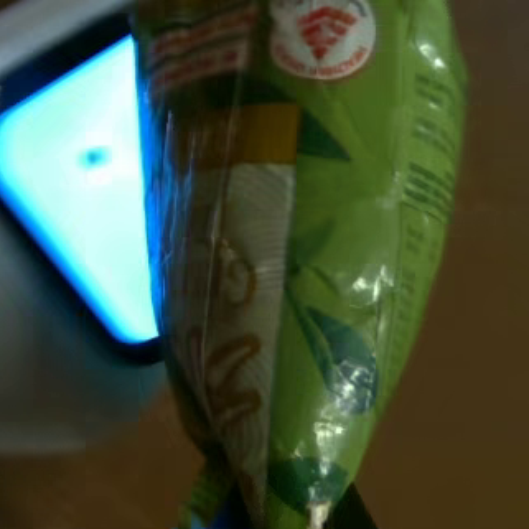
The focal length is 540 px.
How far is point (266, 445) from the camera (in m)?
0.064
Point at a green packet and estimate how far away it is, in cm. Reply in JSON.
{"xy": [302, 91], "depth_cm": 6.7}
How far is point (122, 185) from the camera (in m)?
0.111
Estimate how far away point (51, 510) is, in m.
0.171
